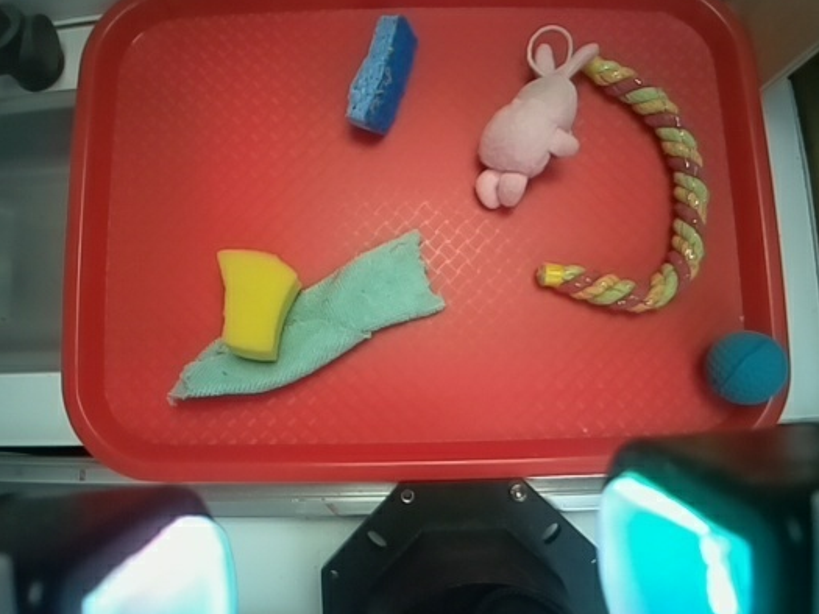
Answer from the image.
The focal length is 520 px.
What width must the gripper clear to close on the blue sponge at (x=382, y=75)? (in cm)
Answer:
Something like 2.8 centimeters.
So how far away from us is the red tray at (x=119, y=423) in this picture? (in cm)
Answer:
Somewhere near 28.1 centimeters.
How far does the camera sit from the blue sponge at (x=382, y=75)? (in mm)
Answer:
It's about 281 millimeters away.
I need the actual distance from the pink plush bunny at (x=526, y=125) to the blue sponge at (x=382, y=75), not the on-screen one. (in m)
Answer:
Best guess: 0.085 meters.
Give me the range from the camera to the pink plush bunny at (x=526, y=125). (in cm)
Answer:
Roughly 26.4 centimeters from the viewpoint.
